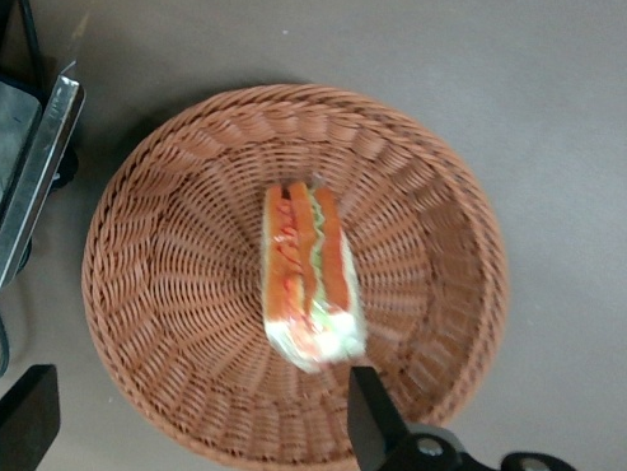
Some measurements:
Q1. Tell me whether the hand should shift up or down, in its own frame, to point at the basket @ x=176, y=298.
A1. Down.

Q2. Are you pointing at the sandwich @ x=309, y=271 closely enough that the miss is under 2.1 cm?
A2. No.

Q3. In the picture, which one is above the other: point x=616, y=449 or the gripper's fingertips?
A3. The gripper's fingertips.

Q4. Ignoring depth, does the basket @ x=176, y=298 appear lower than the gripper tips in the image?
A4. No.

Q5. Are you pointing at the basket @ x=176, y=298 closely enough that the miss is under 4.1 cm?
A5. No.

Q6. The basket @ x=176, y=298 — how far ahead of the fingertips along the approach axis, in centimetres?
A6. 23 cm.

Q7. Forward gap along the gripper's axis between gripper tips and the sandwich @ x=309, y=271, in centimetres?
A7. 12 cm.

